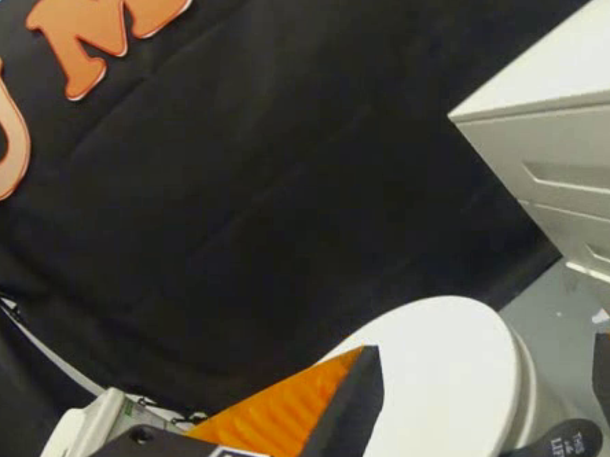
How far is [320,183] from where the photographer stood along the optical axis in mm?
1119

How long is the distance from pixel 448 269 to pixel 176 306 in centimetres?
78.5

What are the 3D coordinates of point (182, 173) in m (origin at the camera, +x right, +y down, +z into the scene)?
(-0.312, -0.140, 1.085)

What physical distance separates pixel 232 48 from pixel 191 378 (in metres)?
1.09

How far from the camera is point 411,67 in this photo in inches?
40.82

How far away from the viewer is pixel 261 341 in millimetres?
1275

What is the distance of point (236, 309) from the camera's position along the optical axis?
1231 mm

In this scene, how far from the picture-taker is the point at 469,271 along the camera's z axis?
1241 mm

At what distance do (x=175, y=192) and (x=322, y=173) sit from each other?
0.38 meters

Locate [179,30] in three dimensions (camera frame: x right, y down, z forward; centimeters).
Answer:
(-34.8, -51.0, 97.6)

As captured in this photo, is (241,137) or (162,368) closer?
(241,137)

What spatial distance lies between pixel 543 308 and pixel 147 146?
1.21 meters

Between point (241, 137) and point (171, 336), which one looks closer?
point (241, 137)

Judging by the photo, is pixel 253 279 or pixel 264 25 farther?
pixel 253 279

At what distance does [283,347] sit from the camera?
1287mm

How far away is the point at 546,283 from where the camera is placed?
125.6 cm

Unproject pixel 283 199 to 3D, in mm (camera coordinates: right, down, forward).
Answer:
(-54, -79, 1126)

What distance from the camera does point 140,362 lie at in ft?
4.38

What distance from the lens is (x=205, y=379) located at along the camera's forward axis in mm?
1350

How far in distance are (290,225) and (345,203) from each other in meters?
0.15

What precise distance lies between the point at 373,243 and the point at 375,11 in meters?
0.69
